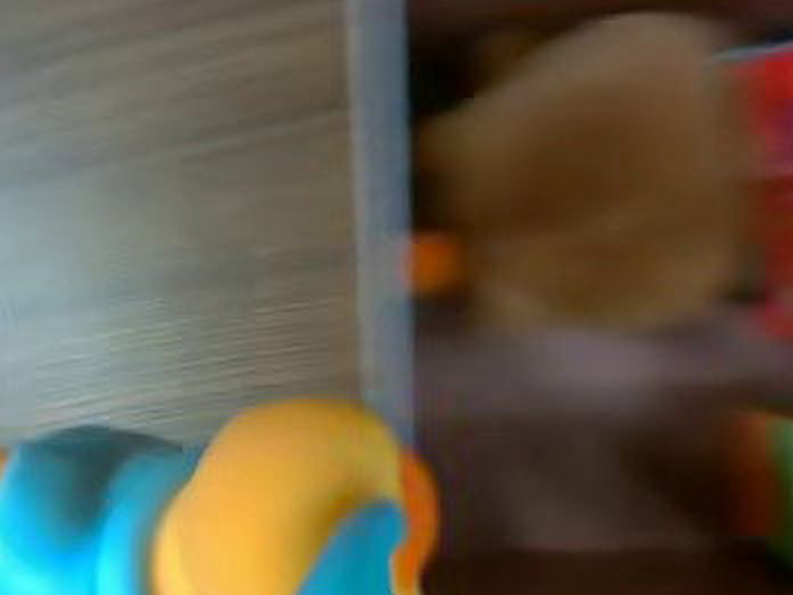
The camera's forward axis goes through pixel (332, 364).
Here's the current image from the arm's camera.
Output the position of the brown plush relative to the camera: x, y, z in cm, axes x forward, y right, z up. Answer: (20.1, 7.4, 5.3)
